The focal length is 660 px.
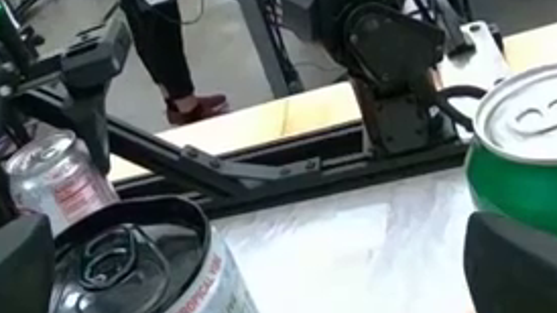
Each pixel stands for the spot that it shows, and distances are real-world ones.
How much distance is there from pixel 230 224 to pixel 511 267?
0.420m

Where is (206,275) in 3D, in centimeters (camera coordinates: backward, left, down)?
(-14.3, 1.6, 2.6)

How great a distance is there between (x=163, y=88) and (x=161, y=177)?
1.505 m

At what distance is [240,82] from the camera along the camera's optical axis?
2.255 meters

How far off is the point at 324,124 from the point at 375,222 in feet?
0.449

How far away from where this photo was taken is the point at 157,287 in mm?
143

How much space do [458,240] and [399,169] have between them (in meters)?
0.082

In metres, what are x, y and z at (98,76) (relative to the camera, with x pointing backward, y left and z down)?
(-0.388, 0.109, -0.049)

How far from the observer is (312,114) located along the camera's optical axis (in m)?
0.598

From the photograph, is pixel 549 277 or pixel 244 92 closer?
pixel 549 277

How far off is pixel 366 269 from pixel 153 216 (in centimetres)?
28.2

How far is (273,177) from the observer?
20.04 inches

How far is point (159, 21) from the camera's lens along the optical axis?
186.4 cm

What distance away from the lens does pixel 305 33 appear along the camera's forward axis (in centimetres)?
43.9

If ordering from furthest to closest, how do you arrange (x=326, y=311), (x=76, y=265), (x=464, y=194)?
(x=464, y=194) > (x=326, y=311) > (x=76, y=265)

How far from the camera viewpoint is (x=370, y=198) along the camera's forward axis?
48.8 cm

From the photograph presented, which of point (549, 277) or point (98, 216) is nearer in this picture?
point (549, 277)

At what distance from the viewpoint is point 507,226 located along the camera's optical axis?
0.108 m

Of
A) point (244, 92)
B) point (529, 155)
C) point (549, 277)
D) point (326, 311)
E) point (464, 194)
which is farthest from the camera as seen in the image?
point (244, 92)

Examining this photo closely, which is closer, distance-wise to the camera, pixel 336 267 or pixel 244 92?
pixel 336 267

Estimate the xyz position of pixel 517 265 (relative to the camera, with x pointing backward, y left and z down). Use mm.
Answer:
(-100, -34, 16)

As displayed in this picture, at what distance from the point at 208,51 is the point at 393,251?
2259 mm

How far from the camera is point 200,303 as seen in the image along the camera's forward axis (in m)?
0.140
